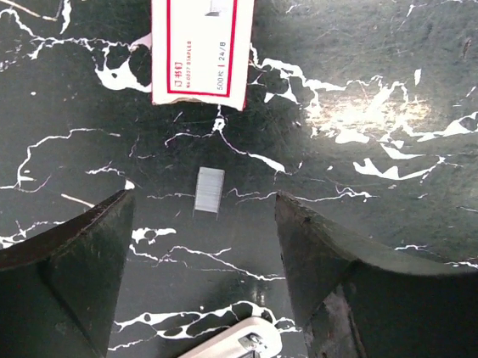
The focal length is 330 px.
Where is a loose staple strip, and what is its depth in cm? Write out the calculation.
Pixel: (208, 191)
Edges: (195, 189), (221, 193)
Size in pixels = √((221 - 195)² + (193 - 189)²) = 26 px
True size ≈ 1.3 cm
Depth = focal length · true size / size in pixels = 330 · 1.3 / 26 = 16.5 cm
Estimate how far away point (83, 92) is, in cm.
15.4
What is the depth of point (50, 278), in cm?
7.2
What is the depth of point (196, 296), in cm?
20.1
